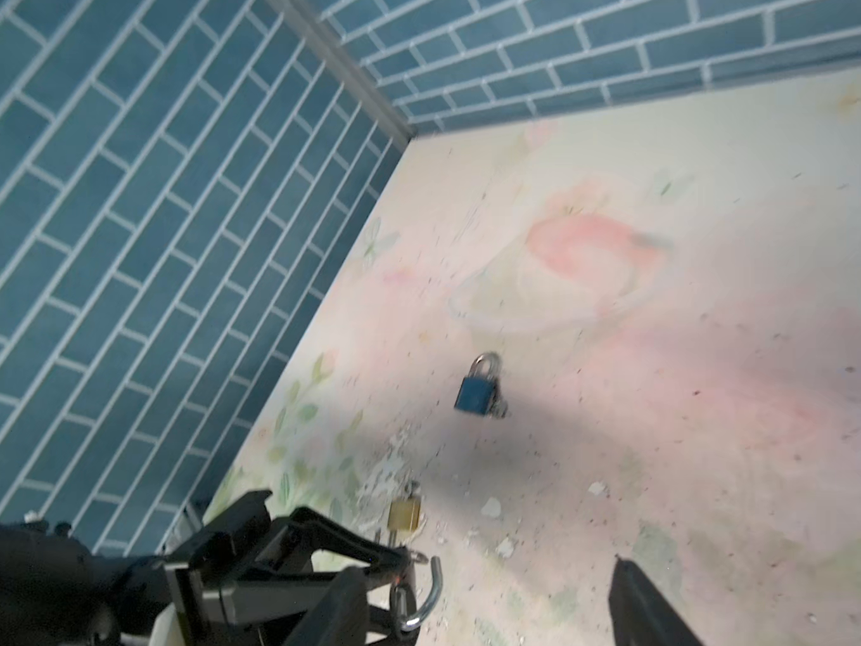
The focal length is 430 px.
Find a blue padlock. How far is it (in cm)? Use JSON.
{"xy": [478, 397], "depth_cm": 44.1}
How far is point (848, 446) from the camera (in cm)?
27.2
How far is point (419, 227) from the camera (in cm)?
66.5
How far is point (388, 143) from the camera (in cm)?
84.9
